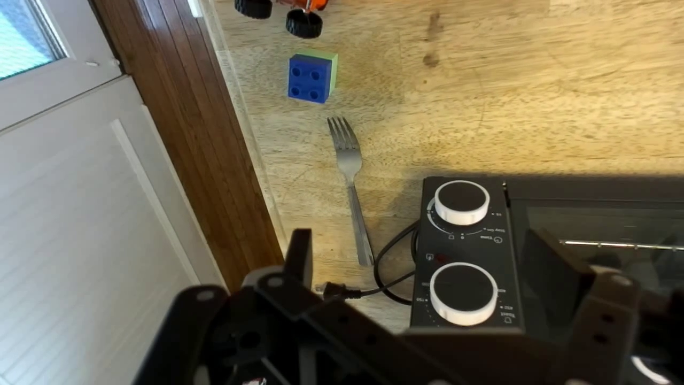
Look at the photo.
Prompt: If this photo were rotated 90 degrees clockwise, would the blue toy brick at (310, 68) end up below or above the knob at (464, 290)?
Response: Above.

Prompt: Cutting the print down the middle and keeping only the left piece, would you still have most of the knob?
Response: No.

